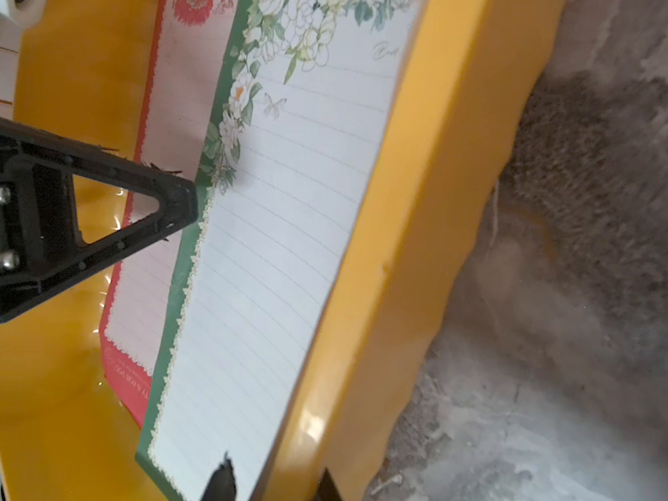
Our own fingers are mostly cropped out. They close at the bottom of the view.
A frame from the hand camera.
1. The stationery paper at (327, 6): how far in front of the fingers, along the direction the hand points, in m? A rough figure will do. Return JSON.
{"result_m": 0.10}
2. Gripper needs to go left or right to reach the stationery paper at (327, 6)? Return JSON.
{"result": "right"}
